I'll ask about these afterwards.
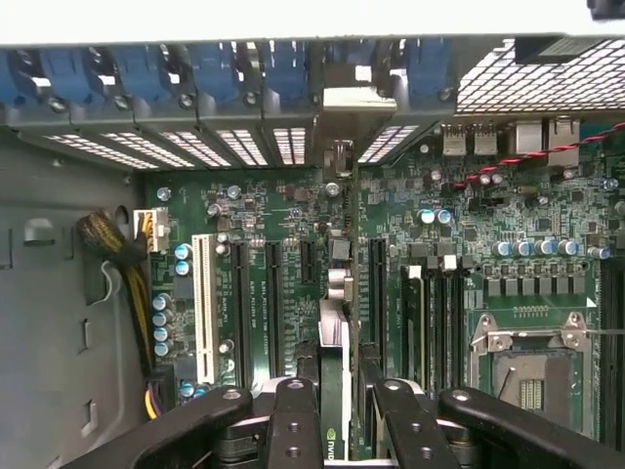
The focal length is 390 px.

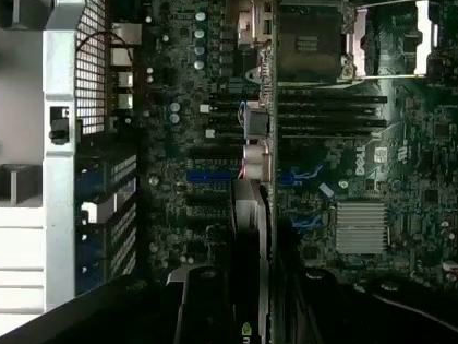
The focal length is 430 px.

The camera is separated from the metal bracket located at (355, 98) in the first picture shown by 0.12 metres.
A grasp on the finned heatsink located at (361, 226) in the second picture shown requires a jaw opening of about 0.04 metres.
